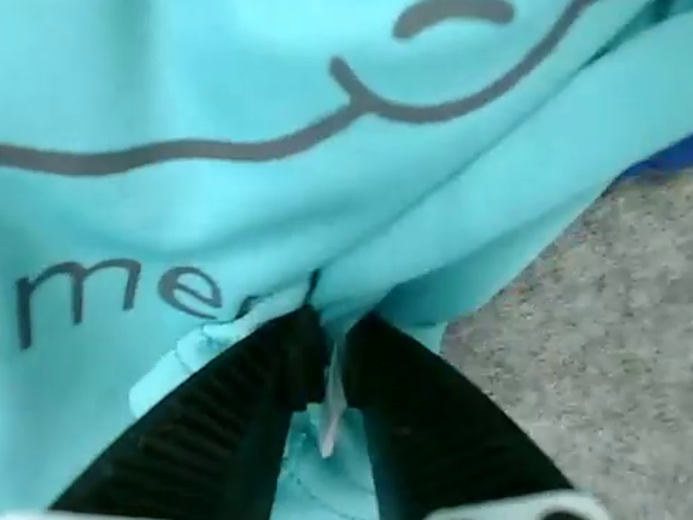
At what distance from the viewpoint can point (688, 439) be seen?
5.22 inches

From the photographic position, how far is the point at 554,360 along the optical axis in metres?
0.124

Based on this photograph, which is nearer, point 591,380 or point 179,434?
point 179,434

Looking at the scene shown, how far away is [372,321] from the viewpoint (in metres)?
0.124

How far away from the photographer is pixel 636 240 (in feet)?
0.378

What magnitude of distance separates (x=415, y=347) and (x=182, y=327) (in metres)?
0.047

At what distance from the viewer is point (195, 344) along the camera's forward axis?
0.423 ft

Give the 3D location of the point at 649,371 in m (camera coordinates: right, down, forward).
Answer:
(0.058, 0.021, 0.126)

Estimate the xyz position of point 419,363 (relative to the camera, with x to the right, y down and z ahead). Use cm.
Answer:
(1.2, 1.7, 11.1)

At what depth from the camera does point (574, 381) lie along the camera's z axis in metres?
0.126

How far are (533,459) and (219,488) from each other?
42mm

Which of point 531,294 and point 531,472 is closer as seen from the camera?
point 531,472

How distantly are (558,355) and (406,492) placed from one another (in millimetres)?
52

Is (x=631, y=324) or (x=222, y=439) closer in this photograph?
(x=222, y=439)

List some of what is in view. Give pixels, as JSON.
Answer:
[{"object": "teal shirt", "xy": [341, 74]}]

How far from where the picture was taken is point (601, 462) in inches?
5.29

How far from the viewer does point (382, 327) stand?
0.399 ft
